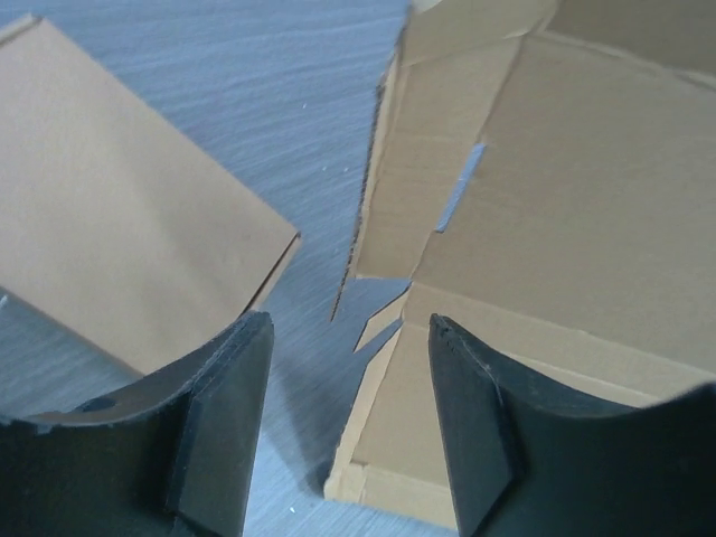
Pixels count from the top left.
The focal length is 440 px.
Do I correct left or right to get aligned with the box @ x=135, y=241?
Left.
Would the box @ x=135, y=241 remain out ahead of the end effector after it moves 0.2 m forward? Answer yes or no.
No.
